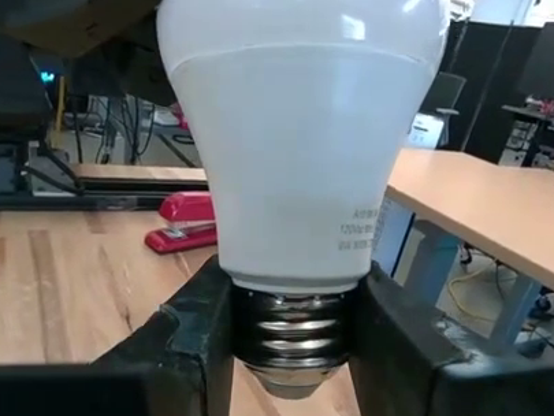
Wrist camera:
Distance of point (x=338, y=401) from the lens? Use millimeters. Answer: about 340 millimeters
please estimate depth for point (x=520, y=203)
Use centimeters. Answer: about 113.5 centimeters
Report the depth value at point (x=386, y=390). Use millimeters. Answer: about 77 millimeters
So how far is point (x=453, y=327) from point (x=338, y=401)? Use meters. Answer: about 0.297 meters
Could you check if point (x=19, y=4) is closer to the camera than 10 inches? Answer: yep
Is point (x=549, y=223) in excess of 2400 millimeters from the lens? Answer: nope
